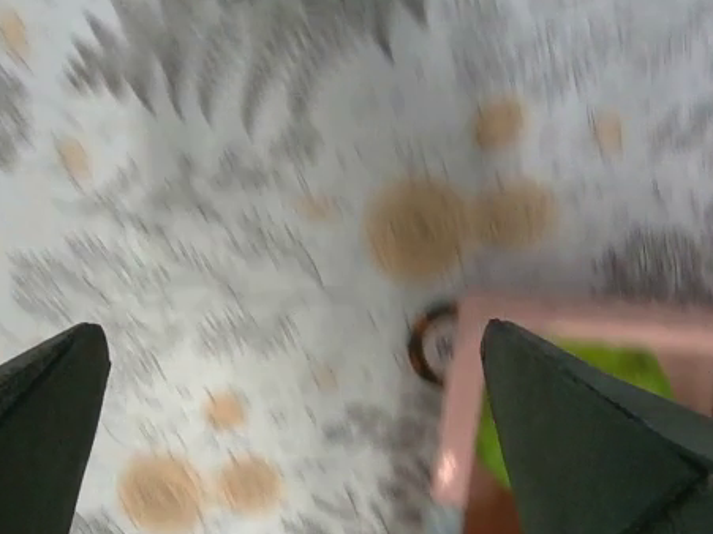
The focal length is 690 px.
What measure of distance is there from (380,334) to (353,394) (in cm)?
3.1

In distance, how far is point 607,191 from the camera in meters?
0.29

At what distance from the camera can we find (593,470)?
0.320 ft

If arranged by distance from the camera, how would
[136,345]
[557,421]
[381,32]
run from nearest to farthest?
[557,421]
[381,32]
[136,345]

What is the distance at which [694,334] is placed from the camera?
0.763 feet

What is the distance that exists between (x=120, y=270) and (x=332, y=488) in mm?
140

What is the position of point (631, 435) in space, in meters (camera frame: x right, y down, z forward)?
(0.034, 0.021, 0.088)

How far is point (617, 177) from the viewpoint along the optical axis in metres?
0.29

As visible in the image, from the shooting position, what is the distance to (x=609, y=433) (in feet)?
0.30

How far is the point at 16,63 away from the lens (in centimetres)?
28.2

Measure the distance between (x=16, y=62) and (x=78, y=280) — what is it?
0.10 m

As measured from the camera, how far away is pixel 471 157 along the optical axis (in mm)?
291

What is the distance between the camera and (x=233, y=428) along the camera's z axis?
0.31 metres

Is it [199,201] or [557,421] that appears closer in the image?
[557,421]

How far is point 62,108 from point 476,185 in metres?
0.18

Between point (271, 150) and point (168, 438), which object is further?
point (168, 438)

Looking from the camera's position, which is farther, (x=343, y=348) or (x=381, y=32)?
(x=343, y=348)

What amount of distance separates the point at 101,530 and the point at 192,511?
0.05m

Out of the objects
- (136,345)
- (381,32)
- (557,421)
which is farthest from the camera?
(136,345)

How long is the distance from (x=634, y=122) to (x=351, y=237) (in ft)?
0.41

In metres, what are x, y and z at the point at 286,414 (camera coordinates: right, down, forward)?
(-0.032, 0.067, 0.312)

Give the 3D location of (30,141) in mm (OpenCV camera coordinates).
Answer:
(-144, -55, 288)

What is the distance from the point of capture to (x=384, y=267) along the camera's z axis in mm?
299
